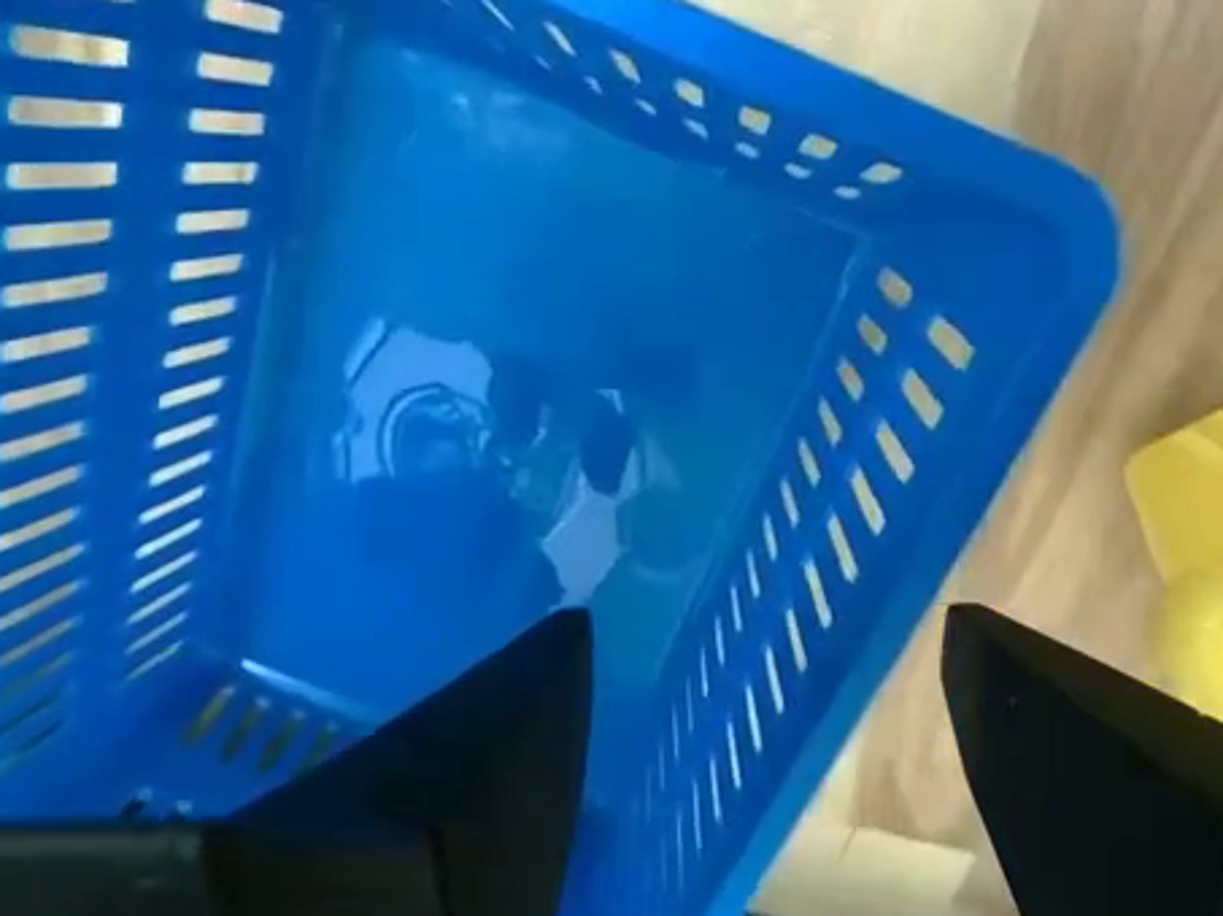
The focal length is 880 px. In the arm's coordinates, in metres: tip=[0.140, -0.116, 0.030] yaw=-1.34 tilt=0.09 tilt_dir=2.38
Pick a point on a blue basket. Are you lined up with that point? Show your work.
Blue basket: pixel (452, 314)
Spot straight below the gripper: (765, 607)
Error right in the image ~ -0.052 m
Error up in the image ~ 0.033 m
Image right, in the arm's axes = (cos(yaw), sin(yaw)) = (cos(-1.34), sin(-1.34)) = (0.229, -0.973)
Image up, in the arm's axes = (-sin(yaw), cos(yaw)) = (0.973, 0.229)
Move = error right * image right + error up * image up = -0.052 * (0.229, -0.973) + 0.033 * (0.973, 0.229) = (0.020, 0.058) m
Goal = tip + move = (0.140, -0.116) + (0.020, 0.058) = (0.160, -0.058) m
Length of the move = sqrt(0.020**2 + 0.058**2) = 0.061 m
Lined up (within 0.02 m)? 0.061 >= 0.02, so no
